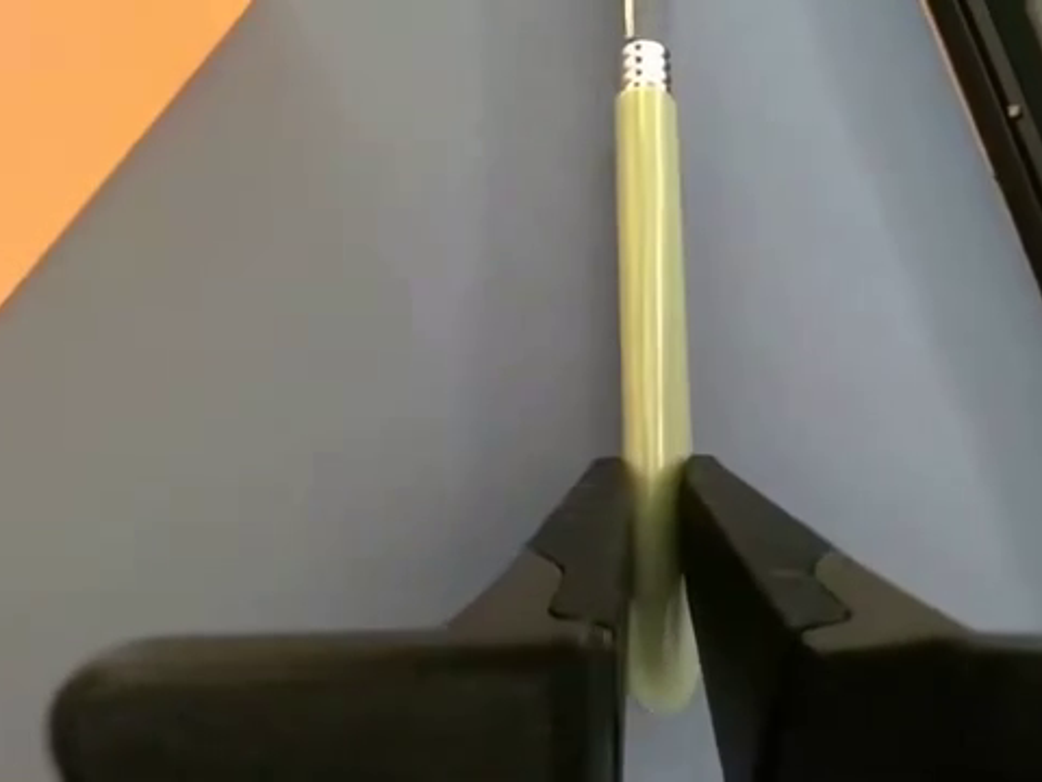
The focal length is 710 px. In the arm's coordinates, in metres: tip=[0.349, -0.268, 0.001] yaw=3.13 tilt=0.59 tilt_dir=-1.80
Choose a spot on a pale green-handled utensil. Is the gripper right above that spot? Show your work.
Pale green-handled utensil: at (652, 283)
Going straight down, the gripper lands at: (647, 507)
Error right in the image ≈ -0.002 m
Error up in the image ≈ 0.031 m
Image right, in the arm's axes = (cos(yaw), sin(yaw)) = (cos(3.13), sin(3.13)) = (-1.000, 0.012)
Image up, in the arm's axes = (-sin(yaw), cos(yaw)) = (-0.012, -1.000)
Move = error right × image right + error up × image up = -0.002 × (-1.000, 0.012) + 0.031 × (-0.012, -1.000) = (0.002, -0.031) m
Goal = tip + move = (0.349, -0.268) + (0.002, -0.031) = (0.351, -0.299) m
Length of the move = √(0.002² + (-0.031)²) = 0.031 m
Lined up (within 0.02 m)? 0.031 ≥ 0.02, so no
